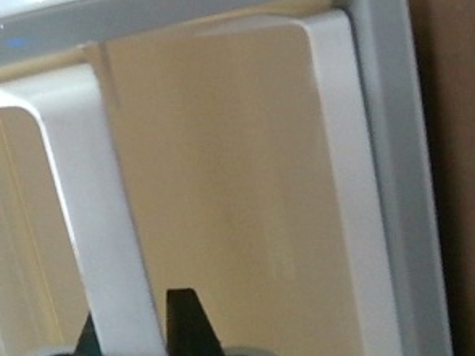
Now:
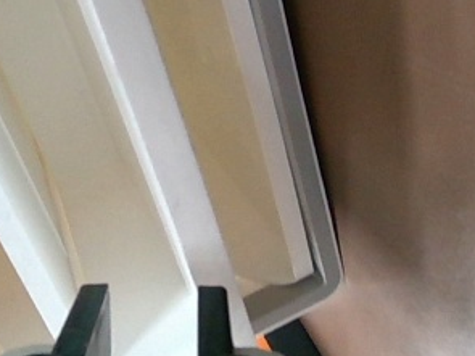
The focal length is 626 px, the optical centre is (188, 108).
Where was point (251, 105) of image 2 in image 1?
out of view
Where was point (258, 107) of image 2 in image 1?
out of view
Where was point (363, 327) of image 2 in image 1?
out of view
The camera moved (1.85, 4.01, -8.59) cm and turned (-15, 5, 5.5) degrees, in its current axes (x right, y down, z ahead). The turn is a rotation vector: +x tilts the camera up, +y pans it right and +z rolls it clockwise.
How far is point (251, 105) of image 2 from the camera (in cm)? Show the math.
Same point in image 1: out of view, so can't triangulate
Depth ≈ 30.8 cm
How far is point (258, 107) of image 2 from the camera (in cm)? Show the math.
Same point in image 1: out of view, so can't triangulate
Depth ≈ 30.7 cm
